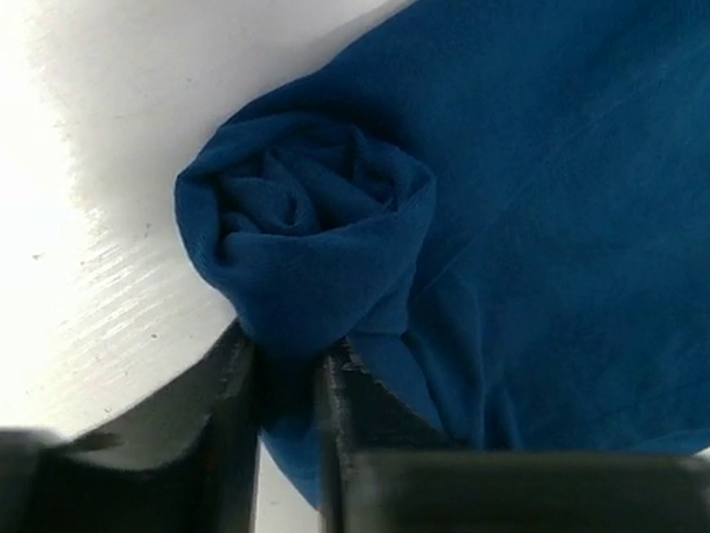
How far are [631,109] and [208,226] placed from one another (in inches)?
4.64

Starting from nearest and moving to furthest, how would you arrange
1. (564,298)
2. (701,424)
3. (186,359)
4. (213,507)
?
(213,507)
(186,359)
(564,298)
(701,424)

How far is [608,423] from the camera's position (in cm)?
25.0

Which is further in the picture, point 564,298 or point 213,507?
point 564,298

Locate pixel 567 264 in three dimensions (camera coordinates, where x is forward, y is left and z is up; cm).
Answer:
(20.2, -6.6, 0.1)

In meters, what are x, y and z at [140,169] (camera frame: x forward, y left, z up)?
(0.144, 0.050, 0.022)

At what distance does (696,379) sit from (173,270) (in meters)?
0.21

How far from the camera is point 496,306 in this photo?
19.9cm

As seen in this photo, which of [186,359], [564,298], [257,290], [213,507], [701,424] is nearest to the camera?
[213,507]

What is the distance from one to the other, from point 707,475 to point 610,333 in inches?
8.04

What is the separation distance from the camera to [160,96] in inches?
5.38

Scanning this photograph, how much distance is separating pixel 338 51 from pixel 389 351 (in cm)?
8.1

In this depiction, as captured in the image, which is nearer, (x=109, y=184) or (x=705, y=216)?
(x=109, y=184)

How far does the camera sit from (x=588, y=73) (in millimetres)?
164

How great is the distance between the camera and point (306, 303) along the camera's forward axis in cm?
13.5

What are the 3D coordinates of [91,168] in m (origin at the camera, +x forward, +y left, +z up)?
(0.140, 0.060, 0.022)

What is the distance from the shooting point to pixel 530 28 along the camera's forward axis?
0.15 meters

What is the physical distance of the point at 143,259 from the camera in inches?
6.23

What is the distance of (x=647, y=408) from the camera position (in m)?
0.26

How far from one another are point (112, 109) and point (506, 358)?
14.5cm

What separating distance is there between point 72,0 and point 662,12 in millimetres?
138

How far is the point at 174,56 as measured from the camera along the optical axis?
13.3 cm

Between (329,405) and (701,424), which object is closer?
(329,405)
